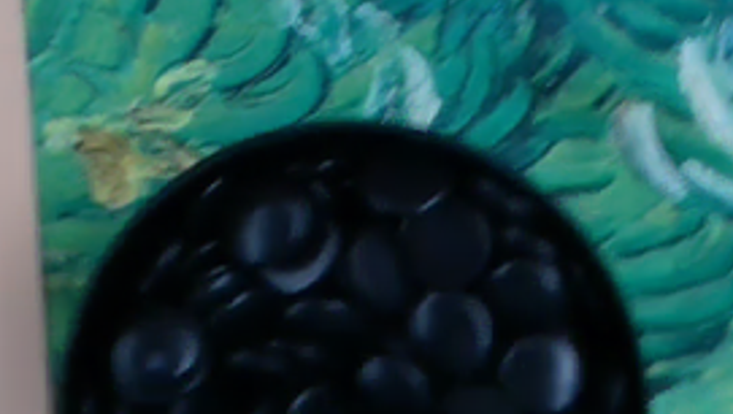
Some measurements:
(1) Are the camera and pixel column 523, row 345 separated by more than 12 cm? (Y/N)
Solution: Y
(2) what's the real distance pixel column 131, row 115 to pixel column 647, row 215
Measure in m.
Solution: Roughly 0.137 m.
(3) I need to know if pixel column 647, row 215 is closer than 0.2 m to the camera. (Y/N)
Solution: N
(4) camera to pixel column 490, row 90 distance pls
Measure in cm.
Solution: 31.8 cm from the camera.
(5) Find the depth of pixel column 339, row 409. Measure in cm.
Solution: Pixel column 339, row 409 sits about 28.3 cm away.
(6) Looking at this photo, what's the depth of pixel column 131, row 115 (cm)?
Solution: Somewhere near 31.5 cm.
